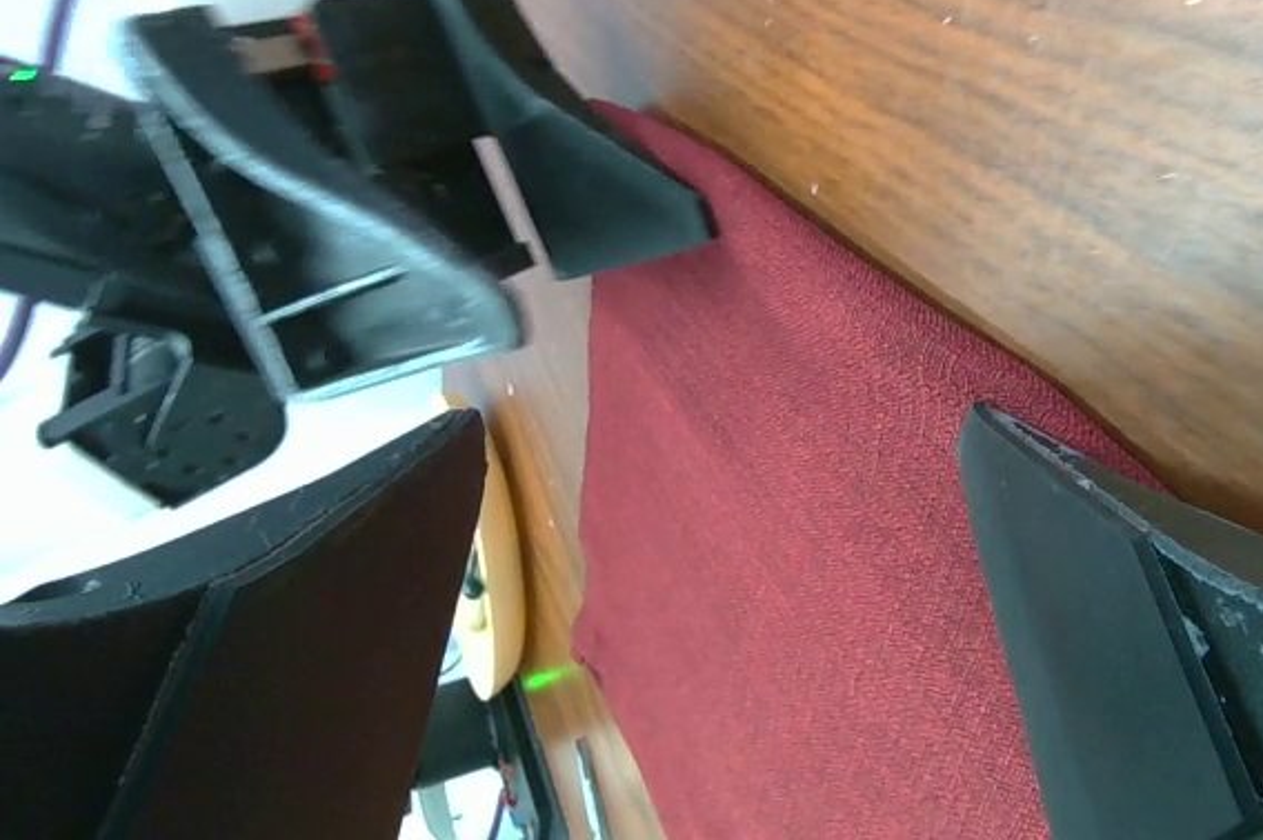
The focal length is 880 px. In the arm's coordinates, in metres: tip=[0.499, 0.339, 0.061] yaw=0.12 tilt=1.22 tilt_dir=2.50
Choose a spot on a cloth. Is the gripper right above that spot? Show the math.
Cloth: at (823, 530)
Where the gripper would land: (910, 397)
Error right in the picture ~ -0.031 m
Error up in the picture ~ -0.040 m
Picture right, in the arm's axes = (cos(yaw), sin(yaw)) = (cos(0.12), sin(0.12)) = (0.993, 0.120)
Picture up, in the arm's axes = (-sin(yaw), cos(yaw)) = (-0.120, 0.993)
Move = error right * picture right + error up * picture up = -0.031 * (0.993, 0.120) + (-0.040) * (-0.120, 0.993) = (-0.026, -0.043) m
Goal = tip + move = (0.499, 0.339) + (-0.026, -0.043) = (0.473, 0.296) m
Length of the move = sqrt((-0.026)**2 + (-0.043)**2) = 0.050 m
Lined up (within 0.02 m)? 0.050 >= 0.02, so no
